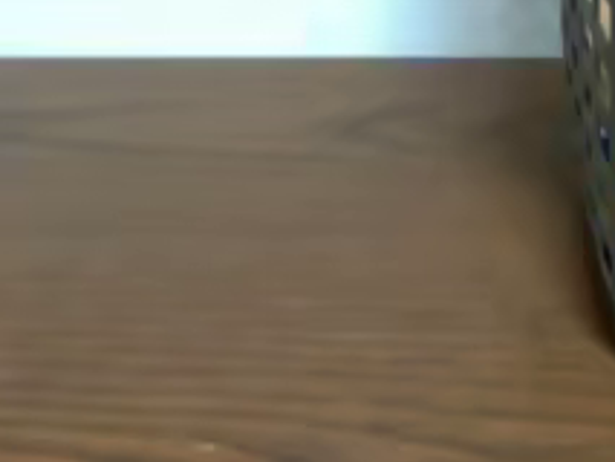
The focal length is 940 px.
Input: Would you say pixel 293,1 or pixel 454,342 is farther from the camera?
Output: Pixel 293,1.
Input: Of pixel 353,402 and pixel 168,108, which is a longer way from the camera?
Output: Pixel 168,108.
Input: depth of pixel 267,382
Measure in m. Roughly is fine.
Output: Approximately 0.37 m.
Input: At what distance from the camera does pixel 134,307 appear? Measure in m. Roughly is fine.
Output: Approximately 0.42 m.
